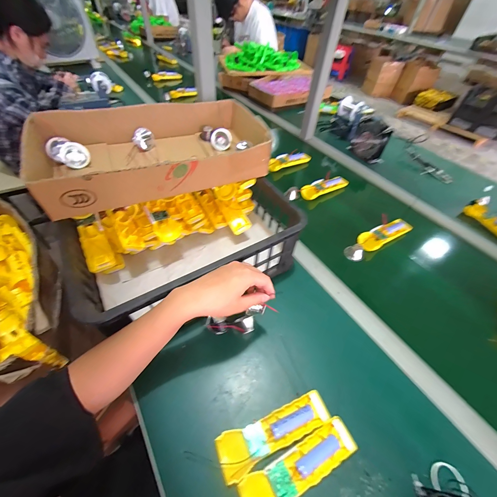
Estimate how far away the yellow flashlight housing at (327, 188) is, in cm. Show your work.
Edge pixels: (300, 196), (344, 178)
Actual size ≈ 14.9 cm
Apparent size = √((344 - 300)² + (196 - 178)²) = 48 px
Focal length ≈ 230 px
Distance = focal length × actual size / apparent size = 230 × 14.9 / 48 = 71.4 cm
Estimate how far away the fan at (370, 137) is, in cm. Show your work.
Edge pixels: (381, 118), (360, 159)
Actual size ≈ 16.7 cm
Apparent size = √((381 - 360)² + (159 - 118)²) = 46 px
Distance = focal length × actual size / apparent size = 230 × 16.7 / 46 = 83.5 cm
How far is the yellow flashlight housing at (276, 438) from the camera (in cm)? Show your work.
Edge pixels: (219, 466), (320, 395)
Actual size ≈ 17.7 cm
Apparent size = √((320 - 219)² + (466 - 395)²) = 123 px
Distance = focal length × actual size / apparent size = 230 × 17.7 / 123 = 33.1 cm
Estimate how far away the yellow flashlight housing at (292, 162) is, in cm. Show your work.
Edge pixels: (268, 168), (310, 156)
Actual size ≈ 15.4 cm
Apparent size = √((310 - 268)² + (168 - 156)²) = 44 px
Distance = focal length × actual size / apparent size = 230 × 15.4 / 44 = 80.5 cm
